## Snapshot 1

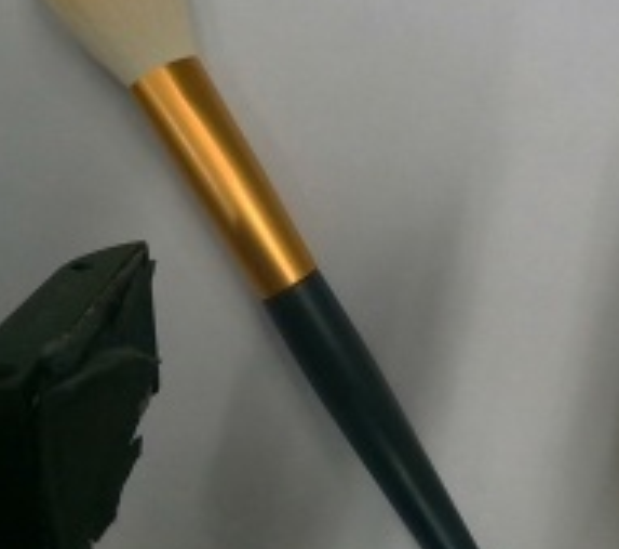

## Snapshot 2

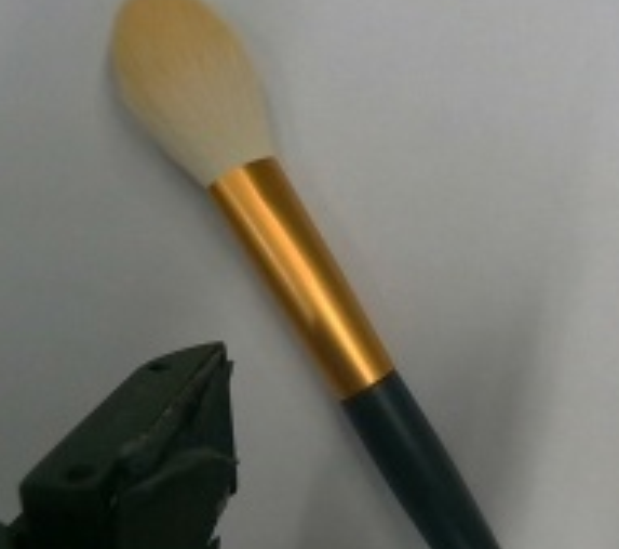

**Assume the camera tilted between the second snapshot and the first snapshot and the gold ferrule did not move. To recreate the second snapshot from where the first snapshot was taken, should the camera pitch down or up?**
Up.

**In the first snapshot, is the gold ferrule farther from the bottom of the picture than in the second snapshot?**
Yes.

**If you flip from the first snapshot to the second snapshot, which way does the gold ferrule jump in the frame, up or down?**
Down.

